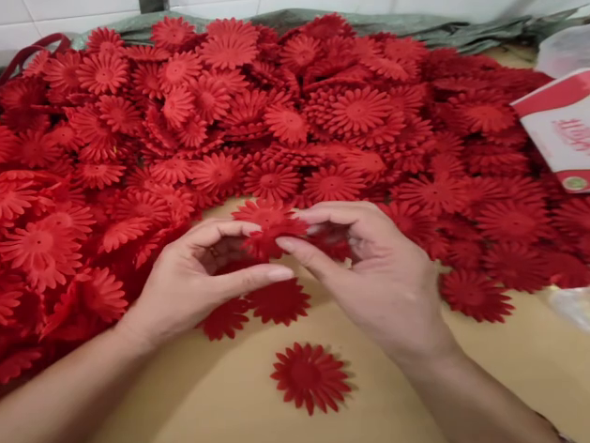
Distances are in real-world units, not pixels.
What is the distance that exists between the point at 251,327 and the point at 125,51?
40.4 centimetres

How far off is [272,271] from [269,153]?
16.1cm

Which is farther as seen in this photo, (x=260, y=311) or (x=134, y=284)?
(x=260, y=311)

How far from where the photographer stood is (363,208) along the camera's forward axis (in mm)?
249

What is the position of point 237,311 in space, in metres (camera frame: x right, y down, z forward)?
(-0.052, 0.108, 0.286)

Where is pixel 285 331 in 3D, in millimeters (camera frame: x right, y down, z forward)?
(-12, 126, 292)

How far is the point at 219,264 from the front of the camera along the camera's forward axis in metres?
0.278

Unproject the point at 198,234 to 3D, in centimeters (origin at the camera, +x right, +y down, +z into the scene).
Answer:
(-7.5, 1.6, 23.6)

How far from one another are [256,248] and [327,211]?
64 millimetres

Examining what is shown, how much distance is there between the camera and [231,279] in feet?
0.701

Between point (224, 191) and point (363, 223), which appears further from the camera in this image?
point (224, 191)

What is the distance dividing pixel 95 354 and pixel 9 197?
180 millimetres

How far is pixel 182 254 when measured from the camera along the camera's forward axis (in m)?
0.221

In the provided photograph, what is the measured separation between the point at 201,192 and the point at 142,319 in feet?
0.540

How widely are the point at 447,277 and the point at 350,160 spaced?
0.552 ft

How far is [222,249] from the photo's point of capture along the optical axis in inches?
10.70

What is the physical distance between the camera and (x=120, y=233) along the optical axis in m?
0.224

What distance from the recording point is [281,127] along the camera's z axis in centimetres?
29.6

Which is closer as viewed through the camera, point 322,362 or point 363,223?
point 363,223

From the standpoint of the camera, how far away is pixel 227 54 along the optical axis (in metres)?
0.277

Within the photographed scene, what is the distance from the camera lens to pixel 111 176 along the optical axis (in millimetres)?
266
